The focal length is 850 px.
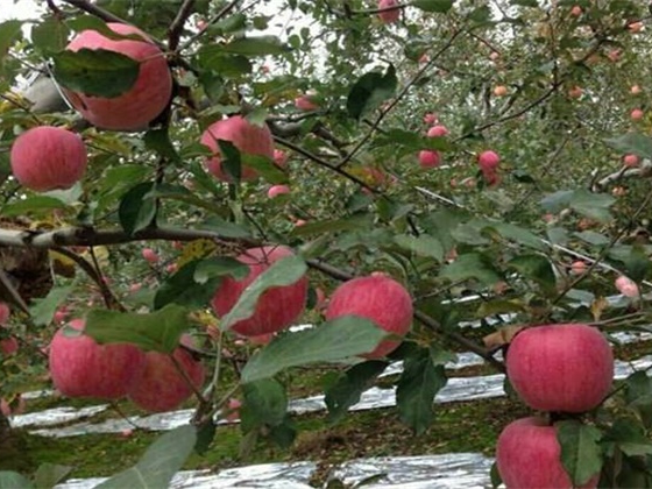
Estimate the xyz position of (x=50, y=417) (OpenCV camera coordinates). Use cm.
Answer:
(-129, 81, 402)

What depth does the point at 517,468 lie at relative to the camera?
0.71 meters

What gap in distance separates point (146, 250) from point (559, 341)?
1.86 metres

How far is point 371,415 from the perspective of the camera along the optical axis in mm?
3259

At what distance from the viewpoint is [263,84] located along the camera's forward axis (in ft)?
2.71

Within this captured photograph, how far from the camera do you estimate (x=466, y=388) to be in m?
3.35

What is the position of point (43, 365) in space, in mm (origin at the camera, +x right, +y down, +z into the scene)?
(-864, 369, 2629)

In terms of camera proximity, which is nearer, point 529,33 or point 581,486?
point 581,486

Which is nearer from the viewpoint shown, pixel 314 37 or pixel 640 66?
pixel 314 37

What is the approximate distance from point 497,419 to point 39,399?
2690 mm

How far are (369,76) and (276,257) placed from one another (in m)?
0.27

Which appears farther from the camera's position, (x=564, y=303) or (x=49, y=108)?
(x=49, y=108)

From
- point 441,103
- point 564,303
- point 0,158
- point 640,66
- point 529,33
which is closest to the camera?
point 564,303

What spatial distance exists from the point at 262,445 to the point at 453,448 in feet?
2.37

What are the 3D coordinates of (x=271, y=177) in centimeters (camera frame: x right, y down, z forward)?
(-5, -6, 74)

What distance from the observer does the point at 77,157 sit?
1.01 m

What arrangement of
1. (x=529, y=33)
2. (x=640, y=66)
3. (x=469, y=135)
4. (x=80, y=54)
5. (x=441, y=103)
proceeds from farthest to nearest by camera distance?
1. (x=640, y=66)
2. (x=441, y=103)
3. (x=529, y=33)
4. (x=469, y=135)
5. (x=80, y=54)

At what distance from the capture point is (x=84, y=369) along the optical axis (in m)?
0.73

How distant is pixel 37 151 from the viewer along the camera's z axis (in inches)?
38.8

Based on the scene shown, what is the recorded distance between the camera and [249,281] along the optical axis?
691 mm

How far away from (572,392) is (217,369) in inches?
13.3

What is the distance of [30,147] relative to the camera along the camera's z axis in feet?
3.26

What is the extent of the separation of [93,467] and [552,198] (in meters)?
2.53
